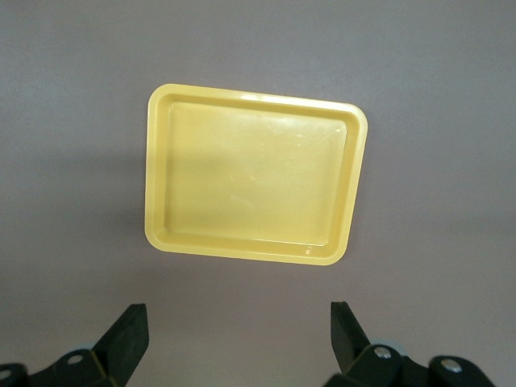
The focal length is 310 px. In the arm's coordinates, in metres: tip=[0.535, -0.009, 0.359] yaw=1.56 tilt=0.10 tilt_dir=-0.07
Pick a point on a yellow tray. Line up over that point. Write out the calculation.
Yellow tray: pixel (253, 172)
Where the gripper would land: (252, 184)
Error right in the image: about 0.002 m
Error up in the image: about 0.020 m
Image right, in the arm's axes = (cos(yaw), sin(yaw)) = (cos(1.56), sin(1.56)) = (0.011, 1.000)
Image up, in the arm's axes = (-sin(yaw), cos(yaw)) = (-1.000, 0.011)
Move = error right * image right + error up * image up = 0.002 * (0.011, 1.000) + 0.020 * (-1.000, 0.011) = (-0.020, 0.002) m
Goal = tip + move = (0.535, -0.009) + (-0.020, 0.002) = (0.515, -0.007) m
Length of the move = sqrt((-0.020)^2 + 0.002^2) = 0.02010 m
Already lined up (within 0.02 m)? 0.02010 >= 0.02, so no
